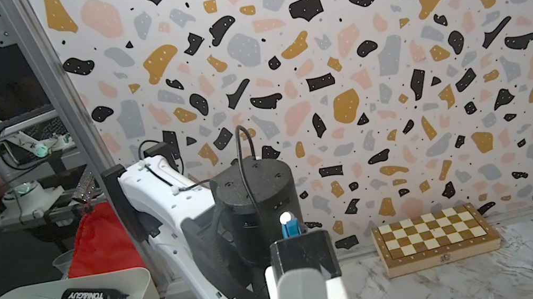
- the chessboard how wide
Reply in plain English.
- Close to 0.117 m.
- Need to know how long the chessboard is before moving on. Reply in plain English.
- 0.243 m.
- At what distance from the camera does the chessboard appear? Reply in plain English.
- Maybe 0.756 m.
